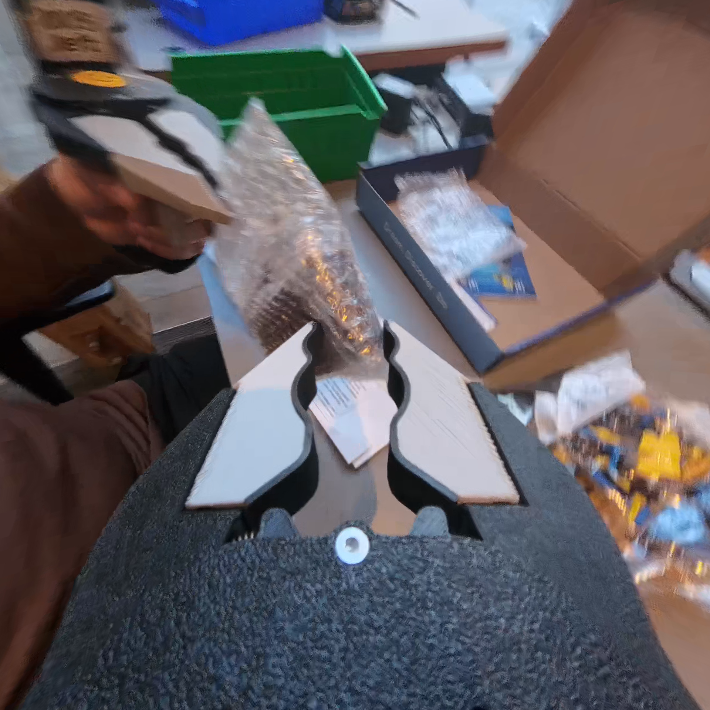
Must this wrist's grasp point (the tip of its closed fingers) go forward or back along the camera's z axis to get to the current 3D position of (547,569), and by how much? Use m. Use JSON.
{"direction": "back", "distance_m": 0.101}

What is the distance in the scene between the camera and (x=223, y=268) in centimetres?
16.2

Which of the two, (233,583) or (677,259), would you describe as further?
(677,259)

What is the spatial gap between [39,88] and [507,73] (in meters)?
3.310

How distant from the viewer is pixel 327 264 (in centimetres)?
13.5

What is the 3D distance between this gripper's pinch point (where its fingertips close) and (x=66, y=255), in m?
0.301

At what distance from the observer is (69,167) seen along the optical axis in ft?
0.688

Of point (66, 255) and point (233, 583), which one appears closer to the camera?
point (233, 583)

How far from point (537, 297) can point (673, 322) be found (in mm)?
171

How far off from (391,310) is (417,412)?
11.71 inches

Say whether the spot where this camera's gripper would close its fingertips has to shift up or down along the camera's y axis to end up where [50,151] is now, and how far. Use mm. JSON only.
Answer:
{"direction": "up", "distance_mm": 1111}

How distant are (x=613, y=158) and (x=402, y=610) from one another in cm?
52.2

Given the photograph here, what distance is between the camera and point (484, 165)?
1.588 ft

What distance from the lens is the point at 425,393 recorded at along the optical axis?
92 mm

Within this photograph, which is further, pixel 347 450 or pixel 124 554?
pixel 347 450

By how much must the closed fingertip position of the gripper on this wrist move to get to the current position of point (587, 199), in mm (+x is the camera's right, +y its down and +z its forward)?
(301, -186, 232)

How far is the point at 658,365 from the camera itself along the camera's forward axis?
34.9cm

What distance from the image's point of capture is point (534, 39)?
105.57 inches

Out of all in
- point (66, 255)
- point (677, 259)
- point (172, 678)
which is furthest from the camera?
point (677, 259)

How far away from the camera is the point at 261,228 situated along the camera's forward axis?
0.143 metres

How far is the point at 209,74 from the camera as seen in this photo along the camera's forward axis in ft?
1.553

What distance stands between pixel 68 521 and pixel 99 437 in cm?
9.0

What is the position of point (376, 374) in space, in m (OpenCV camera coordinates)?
(0.011, 0.010, 0.145)

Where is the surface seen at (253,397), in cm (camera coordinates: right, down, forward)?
(-3.1, 1.3, 9.0)

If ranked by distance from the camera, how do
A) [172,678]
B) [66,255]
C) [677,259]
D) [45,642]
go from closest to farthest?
[172,678] → [45,642] → [66,255] → [677,259]

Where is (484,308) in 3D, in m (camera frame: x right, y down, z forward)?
(0.162, -0.058, 0.374)

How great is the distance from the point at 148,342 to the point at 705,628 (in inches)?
51.53
